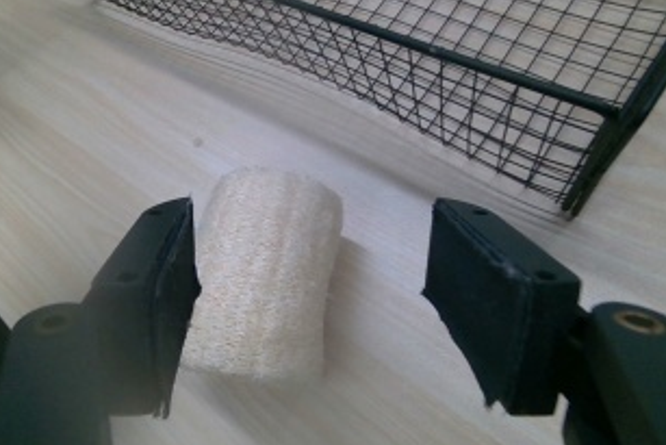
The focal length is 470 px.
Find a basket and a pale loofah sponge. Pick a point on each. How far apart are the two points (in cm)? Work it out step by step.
Basket: at (515, 44), depth ≈ 23.1 cm
Pale loofah sponge: at (270, 231), depth ≈ 17.4 cm
Offset in the image plane ≈ 15.0 cm
Depth offset = 23.1 − 17.4 = 5.7 cm
Total distance = √(offset in the image plane² + depth offset²) = √(15.0² + 5.7²) = 16.0 cm
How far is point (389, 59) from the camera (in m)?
0.253
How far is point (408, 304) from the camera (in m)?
0.203
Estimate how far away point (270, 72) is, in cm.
28.0
